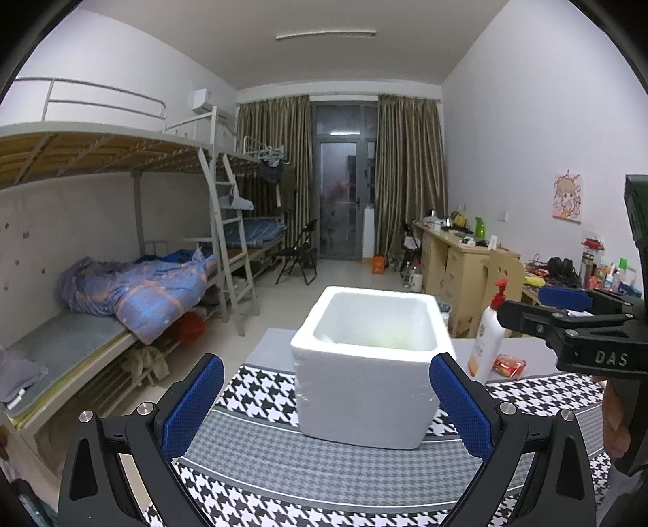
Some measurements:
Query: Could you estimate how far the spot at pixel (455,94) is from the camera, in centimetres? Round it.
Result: 243 cm
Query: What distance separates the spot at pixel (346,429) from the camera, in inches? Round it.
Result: 11 in
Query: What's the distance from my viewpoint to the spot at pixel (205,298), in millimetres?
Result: 2247 mm
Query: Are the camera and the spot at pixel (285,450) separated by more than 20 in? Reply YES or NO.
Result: NO
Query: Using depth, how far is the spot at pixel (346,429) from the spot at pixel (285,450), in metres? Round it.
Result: 0.09 m
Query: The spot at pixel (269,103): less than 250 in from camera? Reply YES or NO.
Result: YES
